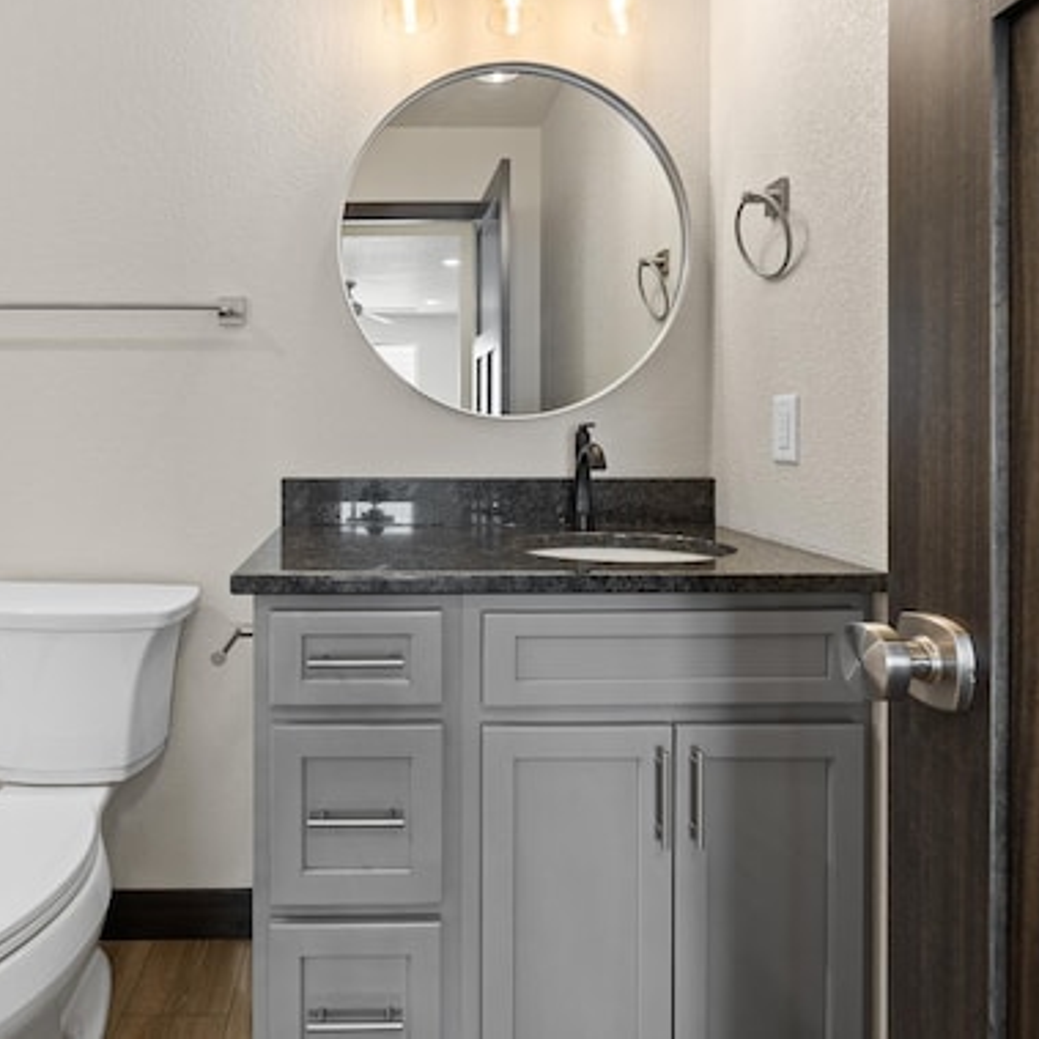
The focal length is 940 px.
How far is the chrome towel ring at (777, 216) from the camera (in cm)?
162.4
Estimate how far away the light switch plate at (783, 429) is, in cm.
161.6
